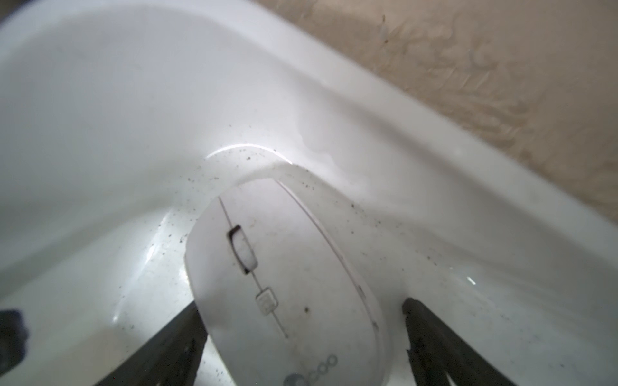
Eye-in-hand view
**Question:** What distance separates pixel column 494, row 148 from the camera (metres)? Roughly is fine.
**Answer:** The depth is 0.10m.

**Question:** does pixel column 318, row 361 sit closer to the lens than pixel column 511, row 300 does
**Answer:** Yes.

**Question:** From the camera's point of view, is pixel column 145, row 303 or pixel column 294, row 369 farther away?
**Answer:** That's pixel column 145, row 303.

**Question:** Please determine how far apart pixel column 179, row 215 and pixel column 526, row 317 are. Use metres. Roughly is fine.
**Answer:** About 0.17m, straight-line.

**Question:** depth from camera for pixel column 179, row 215
Use metres. Roughly is fine.
**Answer:** I'd say 0.11m.

